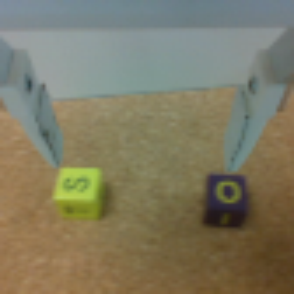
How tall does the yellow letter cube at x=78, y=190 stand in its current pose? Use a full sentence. The yellow letter cube at x=78, y=190 rises 37 millimeters from the table.
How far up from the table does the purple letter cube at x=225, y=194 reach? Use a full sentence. The purple letter cube at x=225, y=194 stands 35 millimeters high.
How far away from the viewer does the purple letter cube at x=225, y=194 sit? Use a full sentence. The purple letter cube at x=225, y=194 appears at a camera distance of 317 millimeters.
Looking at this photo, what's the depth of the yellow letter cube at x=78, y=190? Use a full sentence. The yellow letter cube at x=78, y=190 has a depth from the camera of 318 millimeters.
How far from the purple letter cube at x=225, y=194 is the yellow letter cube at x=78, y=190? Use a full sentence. The yellow letter cube at x=78, y=190 and the purple letter cube at x=225, y=194 sit about 127 millimeters from each other.
